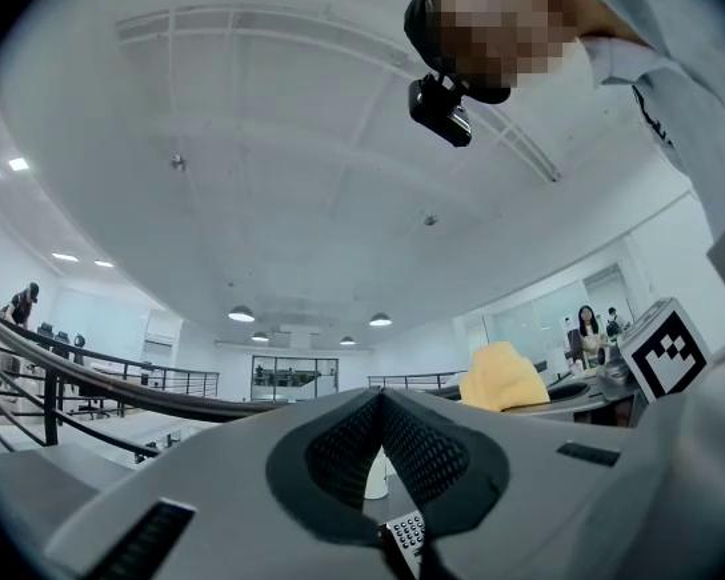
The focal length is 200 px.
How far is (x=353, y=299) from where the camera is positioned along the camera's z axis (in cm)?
596.6

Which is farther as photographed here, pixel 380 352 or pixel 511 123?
pixel 380 352

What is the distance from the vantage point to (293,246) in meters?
3.849

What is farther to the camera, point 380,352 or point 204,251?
point 380,352

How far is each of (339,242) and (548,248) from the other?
3520 millimetres

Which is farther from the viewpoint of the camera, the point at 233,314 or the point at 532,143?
the point at 233,314

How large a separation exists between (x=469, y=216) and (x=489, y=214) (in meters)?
0.351

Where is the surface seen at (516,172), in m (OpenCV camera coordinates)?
(2.180, -1.707, 2.150)

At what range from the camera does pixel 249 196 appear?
107.34 inches

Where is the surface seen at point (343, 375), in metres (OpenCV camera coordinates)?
(-0.695, 2.937, 6.634)

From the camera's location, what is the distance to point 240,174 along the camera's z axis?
2.347 metres

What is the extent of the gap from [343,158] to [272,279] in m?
3.572

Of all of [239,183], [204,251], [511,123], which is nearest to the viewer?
[511,123]

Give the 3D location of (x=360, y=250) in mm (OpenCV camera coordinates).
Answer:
(-47, -810, 4016)

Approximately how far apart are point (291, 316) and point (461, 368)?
529.3 cm

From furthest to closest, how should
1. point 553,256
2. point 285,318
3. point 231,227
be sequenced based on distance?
point 285,318
point 231,227
point 553,256

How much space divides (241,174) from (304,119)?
1.201m

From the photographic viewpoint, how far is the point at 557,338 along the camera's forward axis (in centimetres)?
309.3

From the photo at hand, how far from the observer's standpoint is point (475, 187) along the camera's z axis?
2.530 metres

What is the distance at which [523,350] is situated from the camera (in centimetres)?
381.7

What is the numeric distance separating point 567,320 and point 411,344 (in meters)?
4.098

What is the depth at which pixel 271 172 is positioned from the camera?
240.2 cm

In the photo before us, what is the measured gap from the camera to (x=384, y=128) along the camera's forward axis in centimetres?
188.8
